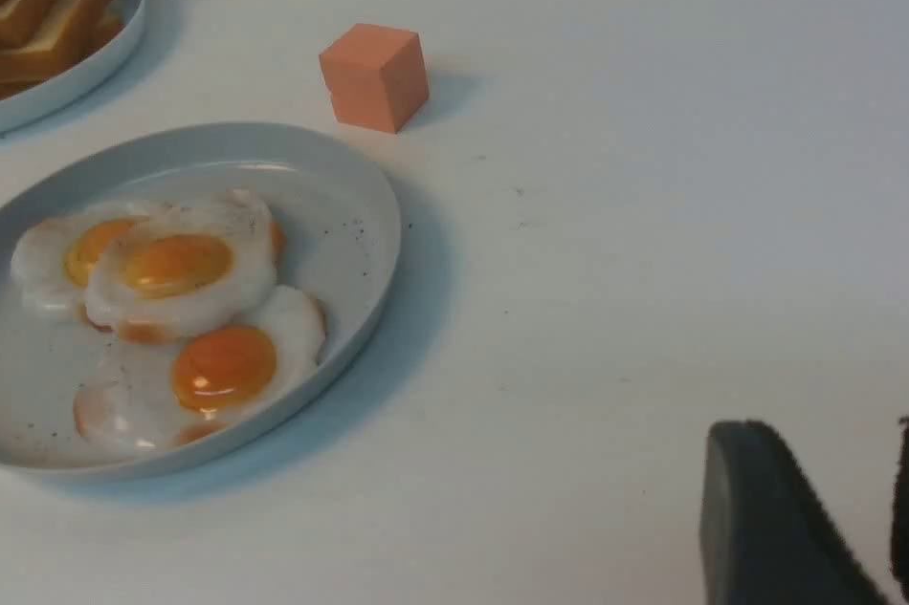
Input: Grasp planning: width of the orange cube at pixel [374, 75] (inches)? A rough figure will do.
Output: 2 in
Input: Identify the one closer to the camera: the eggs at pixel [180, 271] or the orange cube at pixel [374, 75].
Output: The eggs
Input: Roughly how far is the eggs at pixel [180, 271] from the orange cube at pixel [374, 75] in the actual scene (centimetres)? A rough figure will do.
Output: 13 cm
